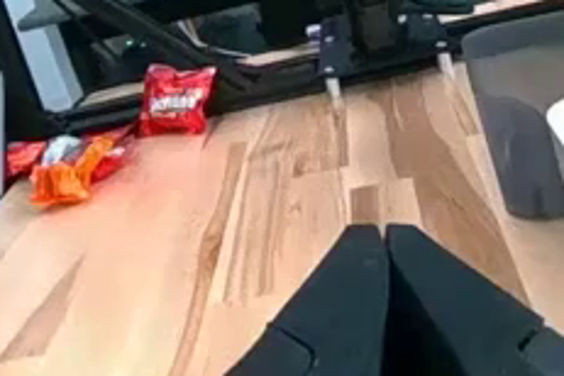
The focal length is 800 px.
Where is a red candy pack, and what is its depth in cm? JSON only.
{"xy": [179, 89], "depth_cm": 75.9}
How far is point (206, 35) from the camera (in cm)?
124.1
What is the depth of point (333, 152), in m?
0.623
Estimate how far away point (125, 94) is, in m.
0.863
